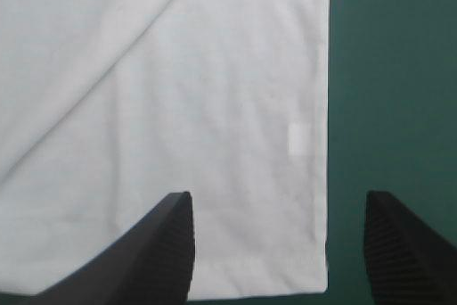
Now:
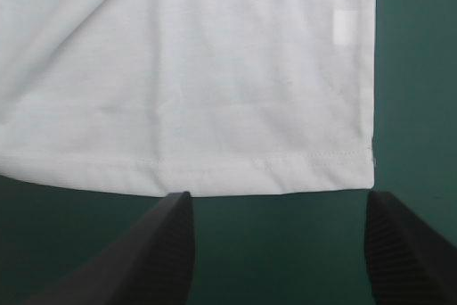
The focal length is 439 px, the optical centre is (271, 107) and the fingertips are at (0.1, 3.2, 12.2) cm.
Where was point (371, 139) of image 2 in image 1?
[325, 245]
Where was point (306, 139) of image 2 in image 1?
[263, 244]
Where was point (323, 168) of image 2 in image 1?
[279, 273]
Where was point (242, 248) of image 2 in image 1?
out of view
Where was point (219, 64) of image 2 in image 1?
[179, 174]
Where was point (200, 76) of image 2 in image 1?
[160, 185]
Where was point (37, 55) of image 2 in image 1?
out of view
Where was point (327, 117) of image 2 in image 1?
[283, 223]
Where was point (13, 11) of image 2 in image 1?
out of view
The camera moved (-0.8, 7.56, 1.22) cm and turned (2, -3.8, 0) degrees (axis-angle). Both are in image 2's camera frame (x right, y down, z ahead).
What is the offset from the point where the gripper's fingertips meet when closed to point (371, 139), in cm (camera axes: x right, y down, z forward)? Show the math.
In image 1: (325, 245)
Lens distortion: small
Without the rotation = (325, 245) rotated by (-2, 3.8, 0) degrees = (356, 264)
Disparity in y = 264 - 139 = 125 px
Pixels from centre = 264 - 107 = 157 px
Depth = (focal length * move down - pixels from centre * move ahead) / disparity = (439 * 7.56 - 157 * 1.22) / 125 = (3318.84 - 191.54) / 125 = 3127.3 / 125 = 25.0 cm
Right of the camera = (x - centre x) * depth / focal length = (371 - 271) * 25.0 / 439 = 5.7 cm
Down from the camera = (y - centre y) * depth / focal length = (139 - 107) * 25.0 / 439 = 1.8 cm
Offset = (right, down, depth) - fingertips = (5.7, 1.8, 25.0) - (0.1, 3.2, 12.2) = (5.6, -1.4, 12.8) cm
Between the fingers? no
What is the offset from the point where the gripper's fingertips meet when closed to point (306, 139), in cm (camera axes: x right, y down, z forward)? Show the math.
In image 1: (263, 244)
Lens distortion: small
Without the rotation = (263, 244) rotated by (-2, 3.8, 0) degrees = (292, 261)
Disparity in y = 261 - 139 = 122 px
Pixels from centre = 261 - 107 = 154 px
Depth = (focal length * move down - pixels from centre * move ahead) / disparity = (439 * 7.56 - 154 * 1.22) / 122 = (3318.84 - 187.88) / 122 = 3130.96 / 122 = 25.7 cm
Right of the camera = (x - centre x) * depth / focal length = (306 - 271) * 25.7 / 439 = 2.0 cm
Down from the camera = (y - centre y) * depth / focal length = (139 - 107) * 25.7 / 439 = 1.9 cm
Offset = (right, down, depth) - fingertips = (2.0, 1.9, 25.7) - (0.1, 3.2, 12.2) = (1.9, -1.3, 13.5) cm
Between the fingers? no
